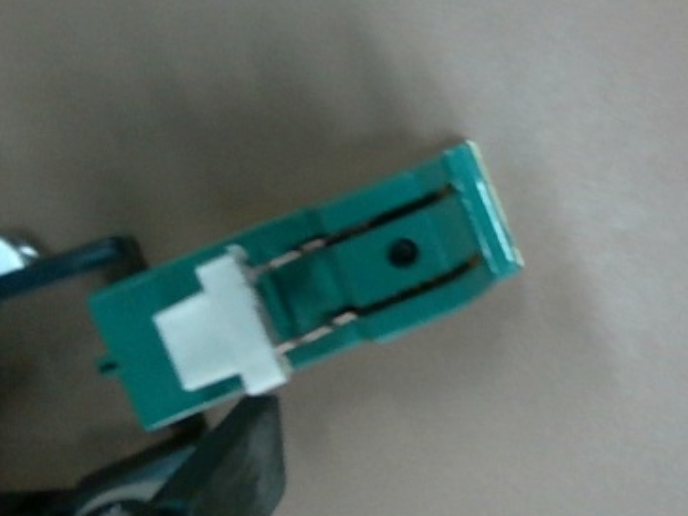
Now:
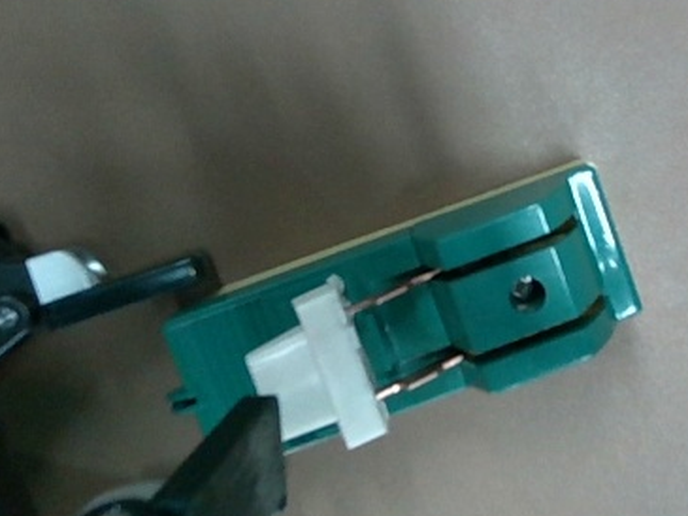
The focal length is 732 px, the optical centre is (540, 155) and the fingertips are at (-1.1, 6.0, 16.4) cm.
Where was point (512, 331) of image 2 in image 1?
[391, 287]
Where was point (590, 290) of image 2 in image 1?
[463, 249]
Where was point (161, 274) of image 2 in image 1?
[86, 253]
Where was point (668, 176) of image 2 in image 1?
[548, 152]
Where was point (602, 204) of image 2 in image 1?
[482, 176]
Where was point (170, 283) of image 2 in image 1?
[95, 261]
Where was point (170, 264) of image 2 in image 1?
[95, 245]
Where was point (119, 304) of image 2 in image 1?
[49, 280]
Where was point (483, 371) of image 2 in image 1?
[368, 324]
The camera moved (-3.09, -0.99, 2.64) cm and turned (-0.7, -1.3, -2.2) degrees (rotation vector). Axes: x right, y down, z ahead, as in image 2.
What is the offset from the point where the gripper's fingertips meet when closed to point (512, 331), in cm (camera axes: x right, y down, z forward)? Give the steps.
In image 1: (391, 287)
Lens distortion: small
Corrected for the turn = (391, 287) rotated by (0.7, 1.3, 2.2) degrees = (404, 272)
Parallax in x = 404 - 512 = -108 px
Pixels from centre = 404 - 540 = -136 px
Depth = (focal length * move right - pixels from centre * move ahead) / parallax = (732 * (-3.09) - (-136) * 2.64) / (-108) = (-2261.88 - (-359.04)) / (-108) = -1902.84 / (-108) = 17.6 cm
Right of the camera = (x - centre x) * depth / focal length = (512 - 540) * 17.6 / 732 = -0.7 cm
Down from the camera = (y - centre y) * depth / focal length = (331 - 155) * 17.6 / 732 = 4.2 cm
Offset = (right, down, depth) - fingertips = (-0.7, 4.2, 17.6) - (-1.1, 6.0, 16.4) = (0.4, -1.8, 1.2) cm
Between the fingers? maybe
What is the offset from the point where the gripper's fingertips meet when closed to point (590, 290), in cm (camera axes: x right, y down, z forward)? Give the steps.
In image 1: (463, 249)
Lens distortion: small
Corrected for the turn = (463, 249) rotated by (0.7, 1.3, 2.2) degrees = (476, 237)
Parallax in x = 476 - 590 = -114 px
Pixels from centre = 476 - 540 = -64 px
Depth = (focal length * move right - pixels from centre * move ahead) / parallax = (732 * (-3.09) - (-64) * 2.64) / (-114) = (-2261.88 - (-168.96)) / (-114) = -2092.92 / (-114) = 18.4 cm
Right of the camera = (x - centre x) * depth / focal length = (590 - 540) * 18.4 / 732 = 1.3 cm
Down from the camera = (y - centre y) * depth / focal length = (290 - 155) * 18.4 / 732 = 3.4 cm
Offset = (right, down, depth) - fingertips = (1.3, 3.4, 18.4) - (-1.1, 6.0, 16.4) = (2.4, -2.6, 2.0) cm
Between the fingers? no
